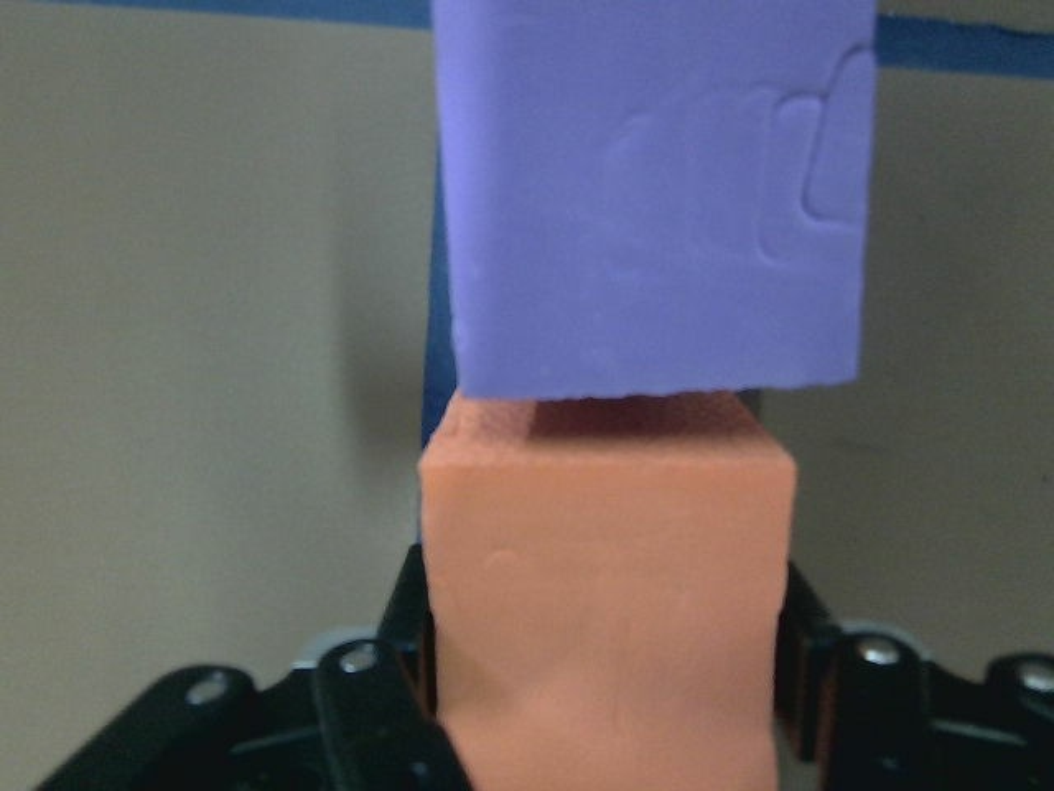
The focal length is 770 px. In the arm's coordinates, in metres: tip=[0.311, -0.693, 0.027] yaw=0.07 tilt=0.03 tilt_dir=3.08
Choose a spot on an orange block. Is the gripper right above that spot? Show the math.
Orange block: pixel (601, 595)
Where the gripper would land: (595, 580)
Gap right in the image ≈ 0.000 m
Gap up in the image ≈ 0.014 m
Image right, in the arm's axes = (cos(yaw), sin(yaw)) = (cos(0.07), sin(0.07)) = (0.998, 0.070)
Image up, in the arm's axes = (-sin(yaw), cos(yaw)) = (-0.070, 0.998)
Move = gap right × image right + gap up × image up = 0.000 × (0.998, 0.070) + 0.014 × (-0.070, 0.998) = (-0.001, 0.014) m
Goal = tip + move = (0.311, -0.693) + (-0.001, 0.014) = (0.310, -0.679) m
Length of the move = √((-0.001)² + 0.014²) = 0.014 m
Lined up (within 0.02 m)? 0.014 < 0.02, so yes
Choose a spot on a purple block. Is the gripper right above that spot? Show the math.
Purple block: pixel (651, 198)
Where the gripper would land: (595, 580)
Gap right in the image ≈ 0.007 m
Gap up in the image ≈ 0.075 m
Image right, in the arm's axes = (cos(yaw), sin(yaw)) = (cos(0.07), sin(0.07)) = (0.998, 0.070)
Image up, in the arm's axes = (-sin(yaw), cos(yaw)) = (-0.070, 0.998)
Move = gap right × image right + gap up × image up = 0.007 × (0.998, 0.070) + 0.075 × (-0.070, 0.998) = (0.002, 0.075) m
Goal = tip + move = (0.311, -0.693) + (0.002, 0.075) = (0.313, -0.618) m
Length of the move = √(0.002² + 0.075²) = 0.075 m
Lined up (within 0.02 m)? 0.075 ≥ 0.02, so no
